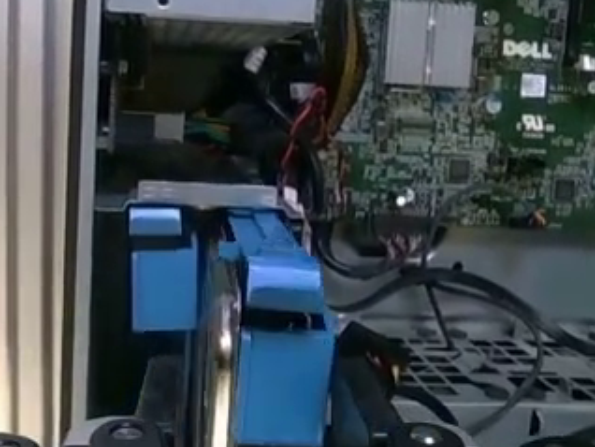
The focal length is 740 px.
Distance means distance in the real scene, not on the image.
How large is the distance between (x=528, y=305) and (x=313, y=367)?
273mm

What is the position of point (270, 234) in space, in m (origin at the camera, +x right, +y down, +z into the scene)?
(-0.008, 0.003, 0.202)

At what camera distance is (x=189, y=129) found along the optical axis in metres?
0.29

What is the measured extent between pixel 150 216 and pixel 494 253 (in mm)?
245

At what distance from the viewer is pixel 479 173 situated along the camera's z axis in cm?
39.6

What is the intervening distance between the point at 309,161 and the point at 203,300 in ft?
0.29

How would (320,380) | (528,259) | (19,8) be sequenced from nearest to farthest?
(320,380) < (19,8) < (528,259)

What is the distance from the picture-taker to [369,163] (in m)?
0.38

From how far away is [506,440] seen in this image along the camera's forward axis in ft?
1.09

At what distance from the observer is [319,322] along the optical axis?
0.17 metres

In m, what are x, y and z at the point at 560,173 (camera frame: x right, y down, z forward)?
(0.136, -0.027, 0.405)

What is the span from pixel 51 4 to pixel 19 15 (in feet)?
0.06

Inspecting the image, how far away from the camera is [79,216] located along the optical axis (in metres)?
0.21

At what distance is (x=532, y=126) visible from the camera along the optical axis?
397 mm

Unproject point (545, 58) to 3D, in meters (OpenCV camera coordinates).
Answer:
(0.126, -0.085, 0.392)

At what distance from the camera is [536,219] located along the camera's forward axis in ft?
1.30

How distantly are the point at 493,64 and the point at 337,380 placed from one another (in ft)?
0.89

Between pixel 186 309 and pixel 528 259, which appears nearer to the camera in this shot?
pixel 186 309

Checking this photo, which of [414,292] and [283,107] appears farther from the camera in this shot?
[414,292]

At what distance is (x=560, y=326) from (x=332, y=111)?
0.20m

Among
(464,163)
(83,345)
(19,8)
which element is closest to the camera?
(83,345)

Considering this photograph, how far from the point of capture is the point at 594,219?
0.41m

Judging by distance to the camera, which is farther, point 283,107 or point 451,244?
point 451,244
